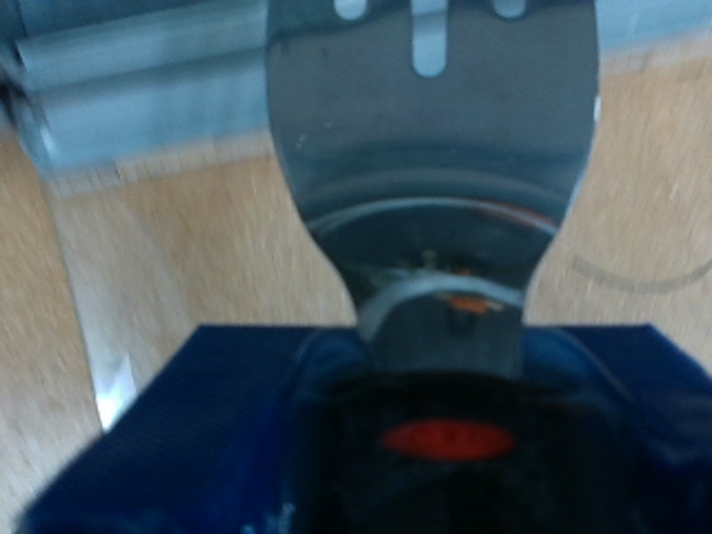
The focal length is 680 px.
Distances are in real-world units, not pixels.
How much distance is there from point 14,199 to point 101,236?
41 millimetres

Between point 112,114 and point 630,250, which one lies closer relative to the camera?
point 112,114

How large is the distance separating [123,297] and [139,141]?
3.33 inches

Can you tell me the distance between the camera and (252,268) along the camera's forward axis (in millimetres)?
311

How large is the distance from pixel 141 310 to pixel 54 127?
9.2cm

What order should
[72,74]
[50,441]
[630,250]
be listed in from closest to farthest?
[72,74]
[50,441]
[630,250]

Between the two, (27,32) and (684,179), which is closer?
(27,32)

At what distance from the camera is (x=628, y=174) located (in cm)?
34.3

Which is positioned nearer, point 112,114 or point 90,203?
point 112,114

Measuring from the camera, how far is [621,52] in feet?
0.936

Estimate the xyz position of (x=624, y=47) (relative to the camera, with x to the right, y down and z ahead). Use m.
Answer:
(0.106, -0.090, 0.284)

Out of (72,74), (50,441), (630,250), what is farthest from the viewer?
(630,250)

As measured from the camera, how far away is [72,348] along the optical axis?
29.4 cm

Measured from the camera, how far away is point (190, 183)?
31.3 centimetres

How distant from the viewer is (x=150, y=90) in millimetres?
243

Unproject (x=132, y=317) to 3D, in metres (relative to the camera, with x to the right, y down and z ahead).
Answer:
(-0.103, 0.023, 0.299)

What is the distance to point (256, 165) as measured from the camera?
319 mm

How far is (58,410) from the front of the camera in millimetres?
288

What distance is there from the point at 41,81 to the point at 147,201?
88mm

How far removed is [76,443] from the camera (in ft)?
0.941

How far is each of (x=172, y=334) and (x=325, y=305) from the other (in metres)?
0.069

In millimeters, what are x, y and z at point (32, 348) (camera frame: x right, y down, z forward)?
(-143, 35, 292)

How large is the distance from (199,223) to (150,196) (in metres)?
0.025
